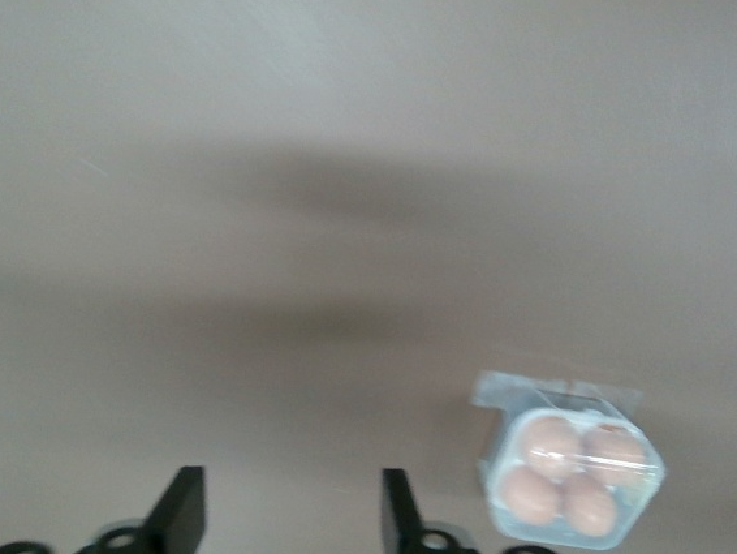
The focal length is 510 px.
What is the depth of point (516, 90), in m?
0.304
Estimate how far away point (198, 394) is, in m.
0.385
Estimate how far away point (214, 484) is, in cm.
42.1
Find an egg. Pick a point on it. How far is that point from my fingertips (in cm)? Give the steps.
Where the fingertips would meet: at (292, 492), depth ≈ 16.4 cm
Egg: at (530, 494), depth ≈ 36.4 cm
Forward = object depth − fingertip depth = 36.4 − 16.4 = 20.0 cm
Right of the fingertips ≈ 16.0 cm
Down from the fingertips ≈ 7.8 cm
Distance = √(forward² + right² + down²) = √(20.0² + 16.0² + 7.8²) = 26.8 cm
